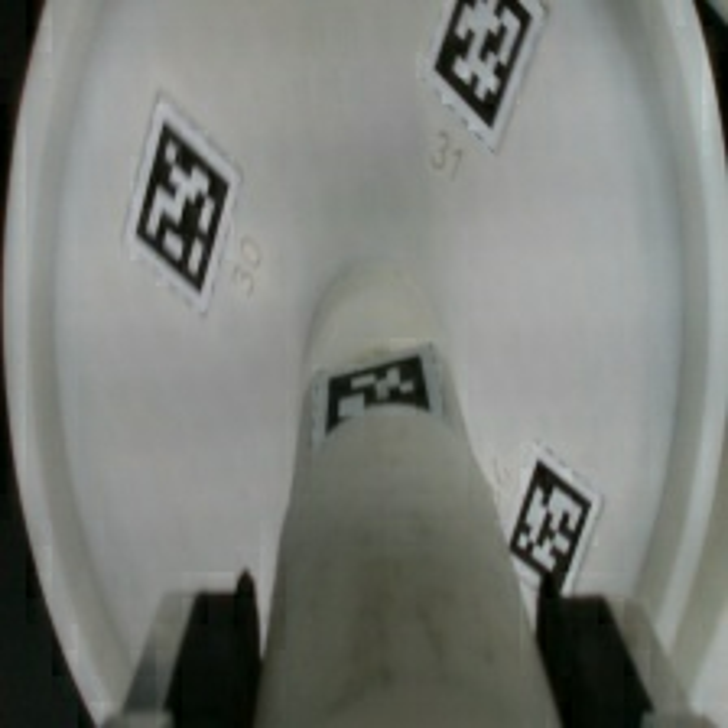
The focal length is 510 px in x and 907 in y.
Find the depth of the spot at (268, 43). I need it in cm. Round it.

14 centimetres.

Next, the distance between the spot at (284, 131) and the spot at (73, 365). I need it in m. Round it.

0.07 metres.

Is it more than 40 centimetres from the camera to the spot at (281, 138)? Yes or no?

No.

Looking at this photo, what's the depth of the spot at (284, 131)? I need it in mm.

148 millimetres.

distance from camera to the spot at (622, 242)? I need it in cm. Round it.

16 centimetres.

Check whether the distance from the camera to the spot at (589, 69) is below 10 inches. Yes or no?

Yes.

